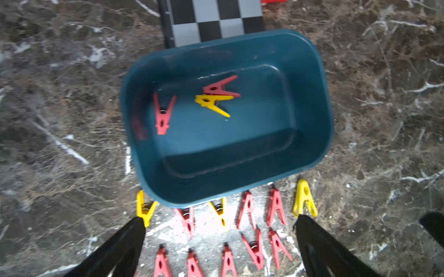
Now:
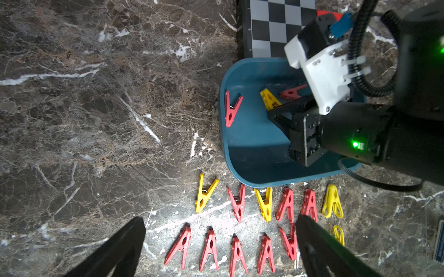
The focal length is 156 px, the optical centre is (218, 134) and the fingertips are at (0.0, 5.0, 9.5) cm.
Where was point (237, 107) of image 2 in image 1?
[170, 110]
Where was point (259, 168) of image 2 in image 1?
[208, 175]
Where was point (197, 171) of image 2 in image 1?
[137, 188]
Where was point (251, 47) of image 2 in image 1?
[173, 35]
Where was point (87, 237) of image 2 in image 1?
[27, 273]
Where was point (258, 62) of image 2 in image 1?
[164, 56]
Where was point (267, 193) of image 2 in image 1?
[222, 201]
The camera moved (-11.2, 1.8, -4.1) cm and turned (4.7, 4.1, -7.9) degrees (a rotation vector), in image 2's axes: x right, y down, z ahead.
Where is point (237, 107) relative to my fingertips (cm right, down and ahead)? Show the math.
Same point in image 1: (170, 110)
Lens distortion: small
With the camera's turn undone = (170, 110) rotated by (-4.7, -4.1, 7.9) degrees = (161, 115)
Disparity in x = 161 - 237 = -76 px
Pixels from centre = 161 - 218 = -57 px
Depth = (focal length · move right - pixels from centre · move ahead) / disparity = (156 · (-11.2) - (-57) · (-4.1)) / (-76) = (-1747.2 - 233.7) / (-76) = -1980.9 / (-76) = 26.1 cm
Right of the camera ≈ 3.2 cm
Down from the camera ≈ -4.2 cm
From the fingertips = (right, down, depth) - fingertips = (3.2, -4.2, 26.1) - (0.0, 5.0, 9.5) = (3.2, -9.2, 16.6) cm
Would the fingertips close on that exact spot? no
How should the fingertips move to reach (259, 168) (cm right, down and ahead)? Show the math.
Same point in image 1: (208, 175)
Lens distortion: small
With the camera's turn undone = (208, 175) rotated by (-4.7, -4.1, 7.9) degrees = (190, 187)
Disparity in x = 190 - 259 = -69 px
Pixels from centre = 190 - 218 = -28 px
Depth = (focal length · move right - pixels from centre · move ahead) / disparity = (156 · (-11.2) - (-28) · (-4.1)) / (-69) = (-1747.2 - 114.8) / (-69) = -1862 / (-69) = 27.0 cm
Right of the camera ≈ 7.1 cm
Down from the camera ≈ 5.5 cm
From the fingertips = (right, down, depth) - fingertips = (7.1, 5.5, 27.0) - (0.0, 5.0, 9.5) = (7.1, 0.5, 17.5) cm
Would the fingertips close on that exact spot? no
